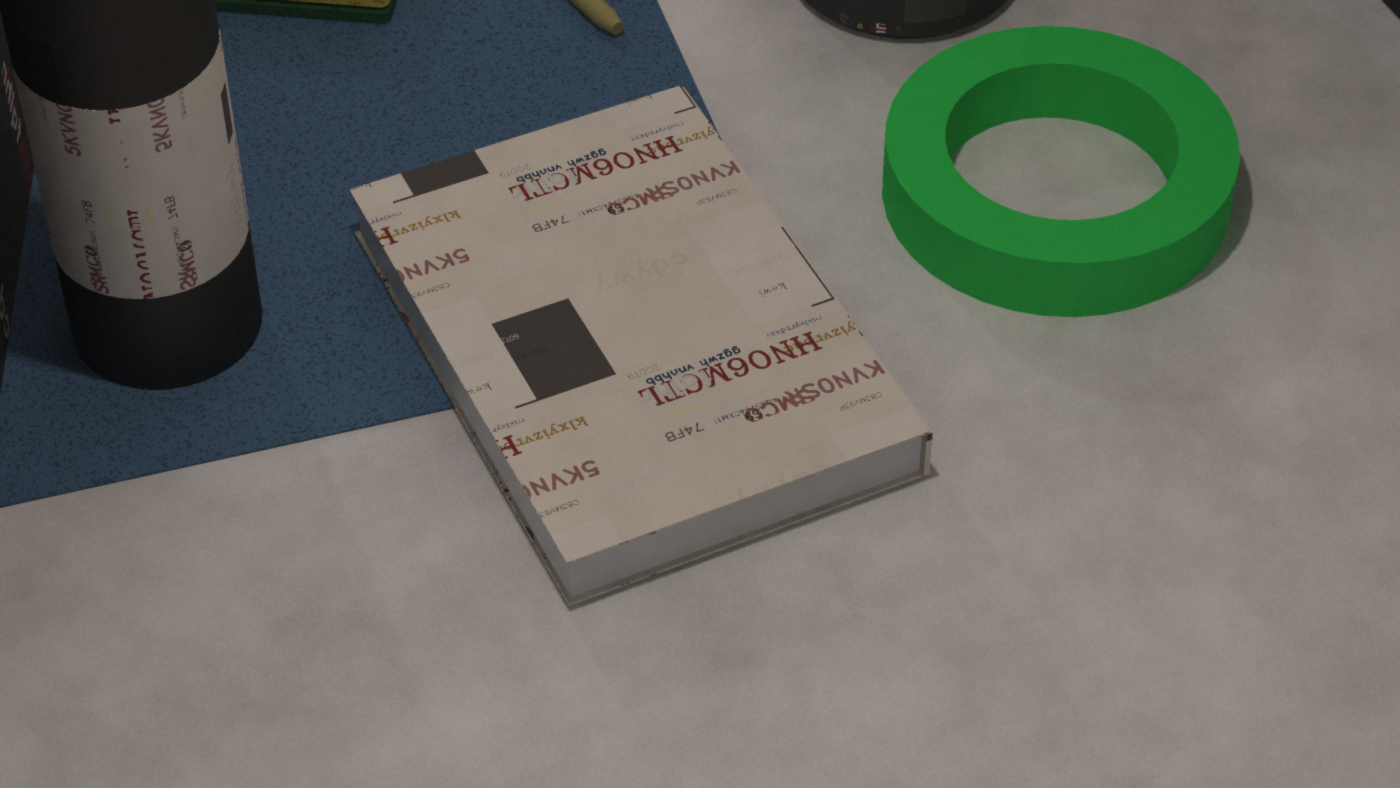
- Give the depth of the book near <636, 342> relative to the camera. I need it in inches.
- 35.9 inches, roughly.
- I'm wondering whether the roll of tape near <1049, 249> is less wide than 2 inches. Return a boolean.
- False
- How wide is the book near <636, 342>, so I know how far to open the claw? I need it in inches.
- My estimate is 4.8 inches.
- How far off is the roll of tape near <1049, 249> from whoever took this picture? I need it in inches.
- The roll of tape near <1049, 249> sits about 36.8 inches away.
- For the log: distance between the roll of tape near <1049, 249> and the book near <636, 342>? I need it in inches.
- Around 5.3 inches, point to point.
